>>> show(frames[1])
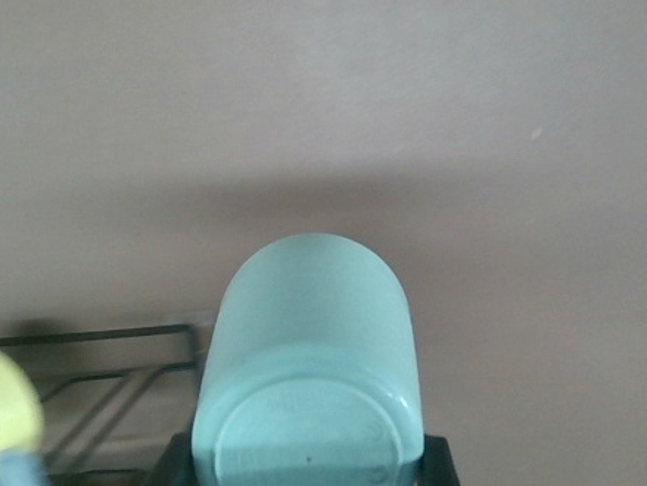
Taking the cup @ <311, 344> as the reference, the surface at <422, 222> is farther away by 9 inches.
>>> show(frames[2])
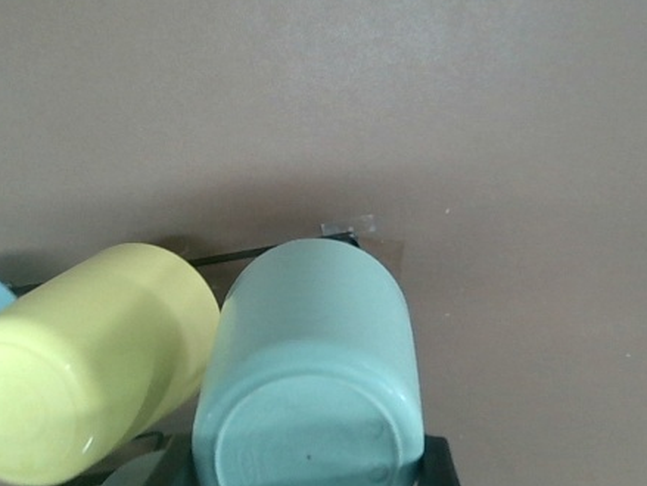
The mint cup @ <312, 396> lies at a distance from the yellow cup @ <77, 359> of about 3 inches.
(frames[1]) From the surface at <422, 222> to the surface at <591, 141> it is 5 inches.
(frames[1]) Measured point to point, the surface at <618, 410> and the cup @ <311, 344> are 14 inches apart.
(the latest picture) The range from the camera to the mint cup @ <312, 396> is 5 inches.
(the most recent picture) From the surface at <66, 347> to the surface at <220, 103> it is 7 inches.
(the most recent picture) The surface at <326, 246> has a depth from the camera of 8 inches.
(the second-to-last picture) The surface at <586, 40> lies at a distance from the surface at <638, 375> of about 9 inches.
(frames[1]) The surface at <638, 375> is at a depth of 15 inches.
